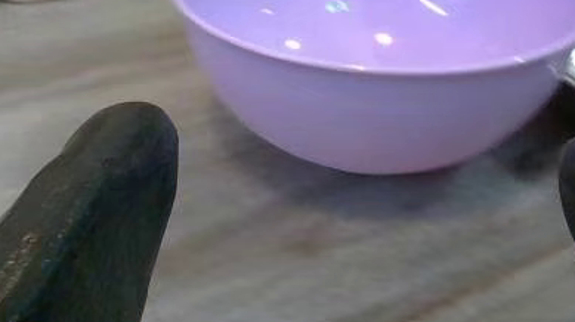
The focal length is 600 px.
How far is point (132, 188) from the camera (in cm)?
7.8
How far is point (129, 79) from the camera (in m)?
0.259
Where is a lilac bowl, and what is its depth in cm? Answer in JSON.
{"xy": [376, 45], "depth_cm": 24.9}
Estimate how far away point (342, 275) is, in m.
0.166
